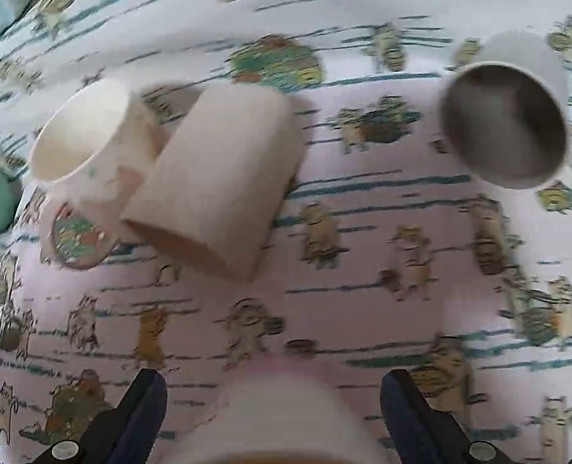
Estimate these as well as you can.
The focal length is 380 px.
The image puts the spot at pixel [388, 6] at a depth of twenty-two centimetres.
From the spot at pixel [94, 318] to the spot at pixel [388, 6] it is thirty centimetres.
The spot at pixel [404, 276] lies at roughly twenty centimetres from the camera.
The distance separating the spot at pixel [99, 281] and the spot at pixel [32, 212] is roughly thirteen centimetres.
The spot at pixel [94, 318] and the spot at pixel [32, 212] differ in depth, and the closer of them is the spot at pixel [94, 318].
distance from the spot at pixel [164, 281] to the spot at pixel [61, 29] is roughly twenty centimetres
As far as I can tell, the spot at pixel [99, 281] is twenty-six centimetres from the camera.
